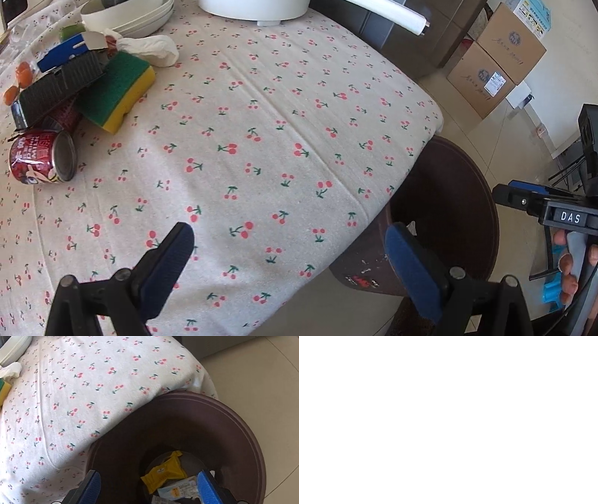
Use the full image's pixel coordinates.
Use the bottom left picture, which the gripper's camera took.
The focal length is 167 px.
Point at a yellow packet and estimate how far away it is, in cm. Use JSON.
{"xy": [165, 471], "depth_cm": 42.0}
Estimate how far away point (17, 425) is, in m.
0.25
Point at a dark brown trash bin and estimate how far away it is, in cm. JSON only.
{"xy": [253, 439], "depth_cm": 19.9}
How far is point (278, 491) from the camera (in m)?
0.39
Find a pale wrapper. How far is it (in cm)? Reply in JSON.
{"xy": [181, 490], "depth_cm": 42.6}
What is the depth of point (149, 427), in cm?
29.5
